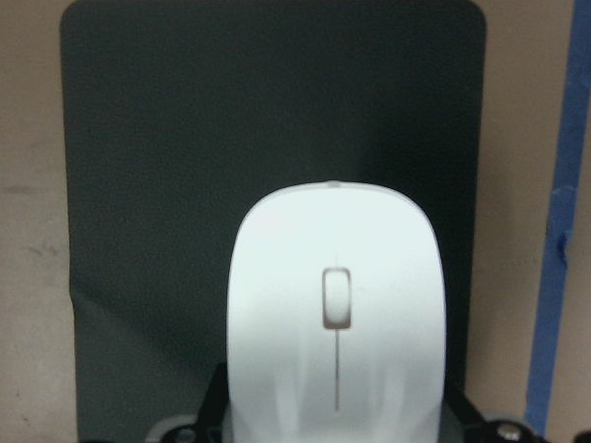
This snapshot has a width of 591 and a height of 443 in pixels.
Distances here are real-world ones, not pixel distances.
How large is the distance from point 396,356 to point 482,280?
0.260 feet

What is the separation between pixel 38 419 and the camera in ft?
0.666

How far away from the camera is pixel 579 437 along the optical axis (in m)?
0.104

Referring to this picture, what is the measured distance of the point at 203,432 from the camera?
112 millimetres

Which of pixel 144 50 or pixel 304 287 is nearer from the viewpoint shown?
pixel 304 287

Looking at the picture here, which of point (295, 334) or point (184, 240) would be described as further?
point (184, 240)

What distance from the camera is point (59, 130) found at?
0.612ft

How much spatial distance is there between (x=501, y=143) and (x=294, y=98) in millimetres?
82

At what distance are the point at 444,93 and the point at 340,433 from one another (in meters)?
0.127

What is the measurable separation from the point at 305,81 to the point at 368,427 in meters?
0.124

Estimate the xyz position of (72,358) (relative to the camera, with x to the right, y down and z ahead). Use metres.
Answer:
(-0.096, 0.059, 0.199)

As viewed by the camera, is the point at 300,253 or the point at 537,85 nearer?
the point at 300,253

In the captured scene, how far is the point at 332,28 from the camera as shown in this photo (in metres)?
0.177

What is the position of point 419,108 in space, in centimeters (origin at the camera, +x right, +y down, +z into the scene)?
(4.8, -4.4, 17.9)

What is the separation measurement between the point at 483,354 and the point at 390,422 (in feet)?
0.268

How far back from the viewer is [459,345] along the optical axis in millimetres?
189

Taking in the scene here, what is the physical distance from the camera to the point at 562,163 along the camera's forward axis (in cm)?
17.9

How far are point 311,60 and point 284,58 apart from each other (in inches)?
0.43

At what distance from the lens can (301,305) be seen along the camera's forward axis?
0.411 feet

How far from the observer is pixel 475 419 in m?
0.116

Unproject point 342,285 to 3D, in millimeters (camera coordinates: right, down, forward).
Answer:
(13, 17, 125)
